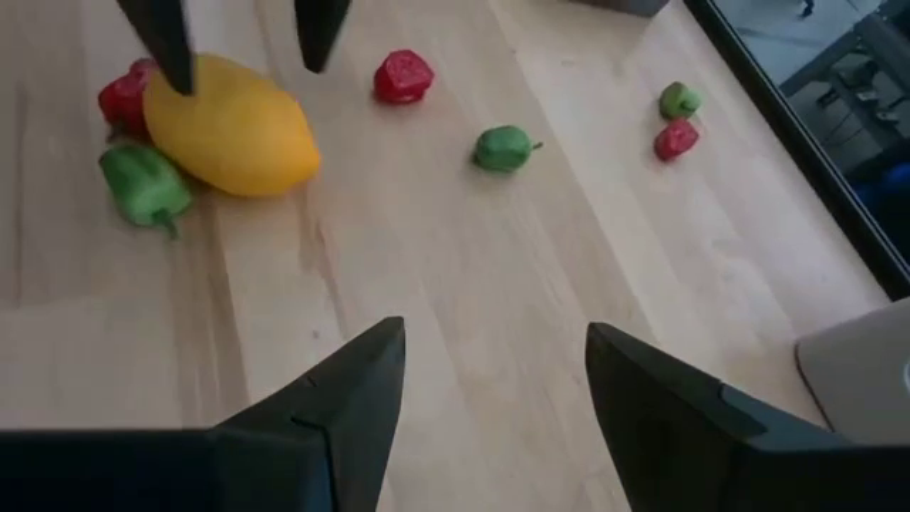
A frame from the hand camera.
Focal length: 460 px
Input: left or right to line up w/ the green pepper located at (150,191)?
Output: Left.
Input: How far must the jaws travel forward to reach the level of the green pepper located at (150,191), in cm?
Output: 9.7 centimeters.
